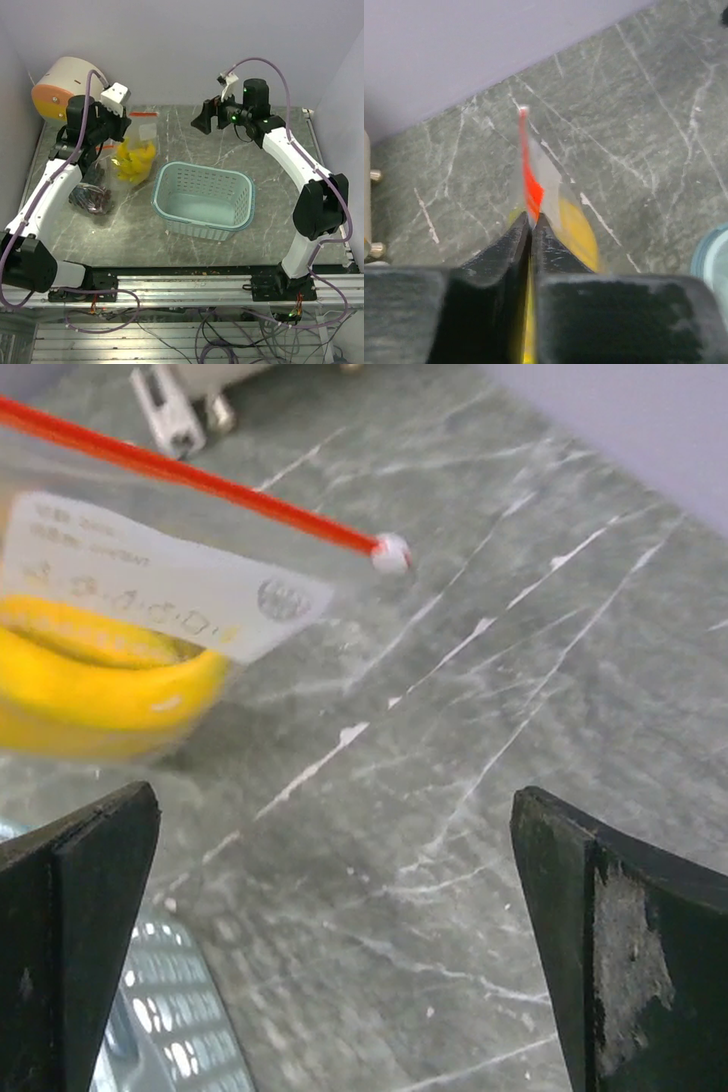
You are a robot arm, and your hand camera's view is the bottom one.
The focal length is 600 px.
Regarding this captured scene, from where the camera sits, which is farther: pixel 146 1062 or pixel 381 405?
pixel 381 405

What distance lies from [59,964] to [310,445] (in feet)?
1.620

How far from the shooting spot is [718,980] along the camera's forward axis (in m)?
0.066

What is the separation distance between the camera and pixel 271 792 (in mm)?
405

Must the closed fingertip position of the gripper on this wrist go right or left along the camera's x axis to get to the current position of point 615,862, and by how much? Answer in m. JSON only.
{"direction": "right", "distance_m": 0.044}

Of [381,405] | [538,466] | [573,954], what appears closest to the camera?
[573,954]

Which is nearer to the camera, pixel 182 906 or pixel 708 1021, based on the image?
pixel 708 1021

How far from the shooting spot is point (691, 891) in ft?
0.261

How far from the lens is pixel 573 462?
0.455m

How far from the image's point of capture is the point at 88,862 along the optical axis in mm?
110

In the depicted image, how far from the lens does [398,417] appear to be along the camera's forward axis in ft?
1.637

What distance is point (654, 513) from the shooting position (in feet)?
1.404

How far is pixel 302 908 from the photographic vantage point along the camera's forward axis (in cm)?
37.6

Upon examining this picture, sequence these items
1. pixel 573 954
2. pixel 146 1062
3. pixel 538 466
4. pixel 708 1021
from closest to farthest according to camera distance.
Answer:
pixel 708 1021, pixel 573 954, pixel 146 1062, pixel 538 466

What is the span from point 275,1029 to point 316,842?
0.370 ft

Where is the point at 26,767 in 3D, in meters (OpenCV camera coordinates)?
(-0.255, 0.030, 0.445)

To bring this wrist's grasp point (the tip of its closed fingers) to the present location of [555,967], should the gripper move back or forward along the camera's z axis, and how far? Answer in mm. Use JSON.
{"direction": "back", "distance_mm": 31}

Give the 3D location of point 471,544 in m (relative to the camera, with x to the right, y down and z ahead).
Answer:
(0.080, -0.138, 0.445)

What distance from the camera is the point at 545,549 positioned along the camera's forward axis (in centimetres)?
43.3

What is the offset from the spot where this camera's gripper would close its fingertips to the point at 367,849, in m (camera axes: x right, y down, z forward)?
(0.007, 0.062, 0.232)

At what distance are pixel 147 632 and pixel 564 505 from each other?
0.324 metres

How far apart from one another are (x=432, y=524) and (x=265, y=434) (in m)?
0.182

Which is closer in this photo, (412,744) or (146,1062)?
(146,1062)

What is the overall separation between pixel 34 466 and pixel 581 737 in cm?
32.6

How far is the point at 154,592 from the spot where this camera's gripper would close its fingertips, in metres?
0.157

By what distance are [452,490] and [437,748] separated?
0.693 feet

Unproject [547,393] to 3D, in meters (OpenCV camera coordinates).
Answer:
(0.144, -0.262, 0.463)
